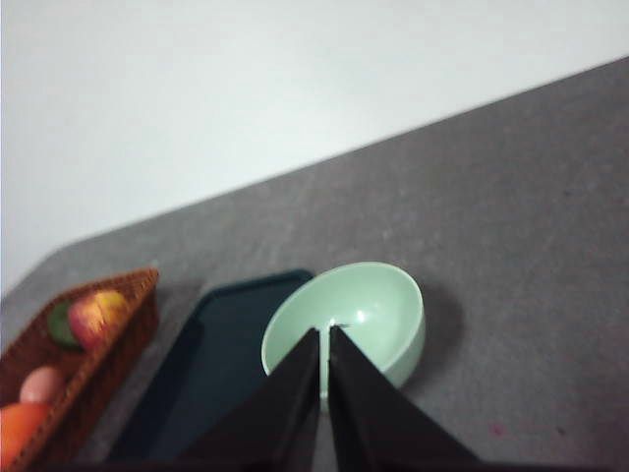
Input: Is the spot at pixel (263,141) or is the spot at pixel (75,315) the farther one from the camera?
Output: It's the spot at pixel (263,141).
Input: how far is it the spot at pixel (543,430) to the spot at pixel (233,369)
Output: Around 276 millimetres, point to point.
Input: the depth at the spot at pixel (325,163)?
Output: 768 millimetres from the camera.
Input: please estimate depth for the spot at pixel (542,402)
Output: Maybe 290 millimetres.
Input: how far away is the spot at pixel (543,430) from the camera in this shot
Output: Depth: 276 millimetres.
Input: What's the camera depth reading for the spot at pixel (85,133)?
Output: It's roughly 844 millimetres from the lens.
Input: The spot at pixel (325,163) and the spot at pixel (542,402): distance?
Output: My estimate is 549 millimetres.
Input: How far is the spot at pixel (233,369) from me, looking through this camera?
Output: About 437 millimetres.
